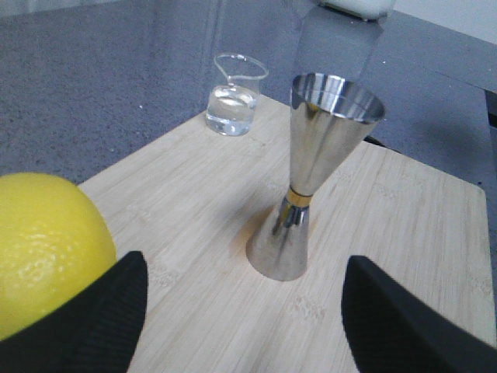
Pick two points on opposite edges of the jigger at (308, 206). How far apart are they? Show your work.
Real span: about 12.4 cm
Endpoints: (287, 281), (344, 79)
Apparent span = sqrt((344 - 287)^2 + (281 - 79)^2) = 210 px
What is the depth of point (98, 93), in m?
0.403
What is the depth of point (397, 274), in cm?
26.5
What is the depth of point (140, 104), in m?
0.406
